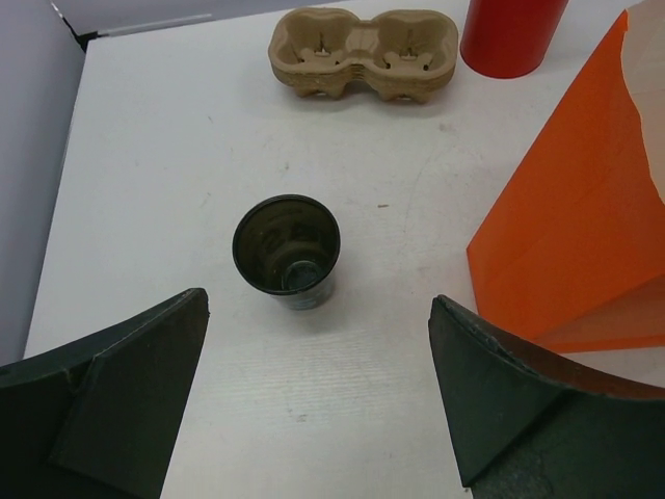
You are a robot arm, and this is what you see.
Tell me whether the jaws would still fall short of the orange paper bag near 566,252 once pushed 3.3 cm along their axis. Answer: Yes
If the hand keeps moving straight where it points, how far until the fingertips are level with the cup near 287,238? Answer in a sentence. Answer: For the fingertips to be even with the cup near 287,238, the arm must advance 7.2 in.
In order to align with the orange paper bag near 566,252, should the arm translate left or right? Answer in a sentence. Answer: Relative to my fingers, the orange paper bag near 566,252 is on my right.
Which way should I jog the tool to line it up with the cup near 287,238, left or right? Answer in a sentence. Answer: To bring the tool in line with the cup near 287,238, nudge it left.
